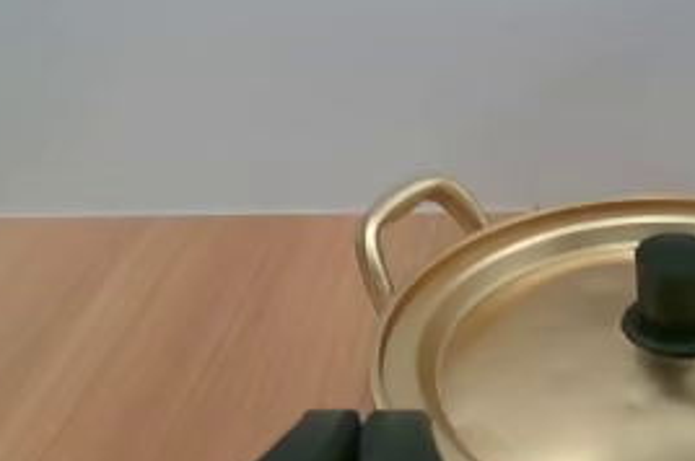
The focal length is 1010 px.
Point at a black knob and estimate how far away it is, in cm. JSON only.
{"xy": [672, 319], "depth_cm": 26.6}
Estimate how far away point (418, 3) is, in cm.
46.3
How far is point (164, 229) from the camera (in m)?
0.51
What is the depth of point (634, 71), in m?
0.47
